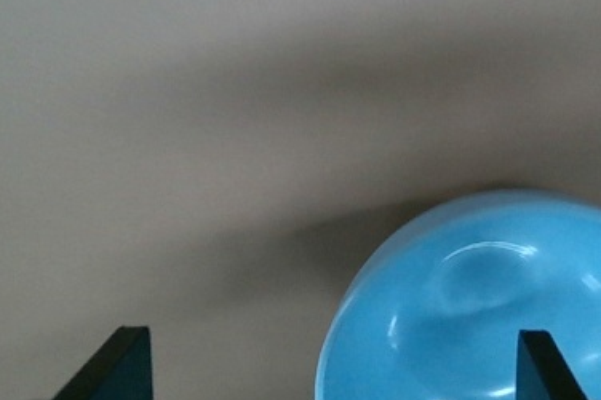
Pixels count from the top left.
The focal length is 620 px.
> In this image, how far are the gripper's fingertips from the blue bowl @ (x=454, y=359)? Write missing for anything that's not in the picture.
Roughly 11.0 cm.
